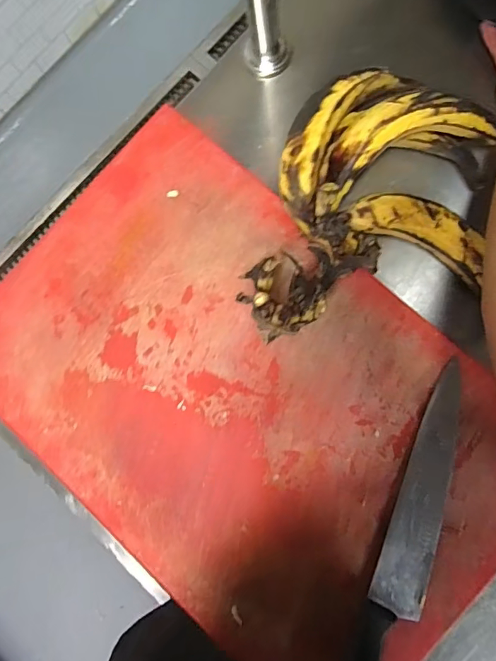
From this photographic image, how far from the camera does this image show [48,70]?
1421 mm

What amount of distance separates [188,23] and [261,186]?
4.792 ft

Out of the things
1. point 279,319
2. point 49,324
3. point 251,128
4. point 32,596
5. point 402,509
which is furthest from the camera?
point 32,596

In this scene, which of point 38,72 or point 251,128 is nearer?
point 251,128

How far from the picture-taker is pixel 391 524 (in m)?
0.450

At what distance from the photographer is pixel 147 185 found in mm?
505

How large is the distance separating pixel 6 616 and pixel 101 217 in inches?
55.21

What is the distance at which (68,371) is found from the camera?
0.497m

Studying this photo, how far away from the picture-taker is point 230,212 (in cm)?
48.9

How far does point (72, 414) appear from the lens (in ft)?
1.627

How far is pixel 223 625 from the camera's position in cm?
46.9

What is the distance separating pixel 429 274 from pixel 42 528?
139.0cm

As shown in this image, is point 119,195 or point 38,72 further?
point 38,72

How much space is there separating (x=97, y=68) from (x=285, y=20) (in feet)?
2.580

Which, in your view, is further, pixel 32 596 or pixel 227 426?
pixel 32 596

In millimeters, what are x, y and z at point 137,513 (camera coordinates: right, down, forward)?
(-115, 189, 484)

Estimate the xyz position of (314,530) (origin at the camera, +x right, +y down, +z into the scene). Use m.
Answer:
(0.067, 0.200, 0.461)

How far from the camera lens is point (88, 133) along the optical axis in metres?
1.681

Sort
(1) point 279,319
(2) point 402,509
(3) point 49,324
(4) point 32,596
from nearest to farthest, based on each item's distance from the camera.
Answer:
(1) point 279,319 < (2) point 402,509 < (3) point 49,324 < (4) point 32,596

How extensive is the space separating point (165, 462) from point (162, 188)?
0.971 ft

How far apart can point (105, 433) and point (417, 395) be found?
1.072 feet

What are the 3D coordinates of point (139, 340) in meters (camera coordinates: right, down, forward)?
(-0.116, 0.010, 0.492)

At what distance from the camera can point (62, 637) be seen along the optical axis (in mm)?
1349
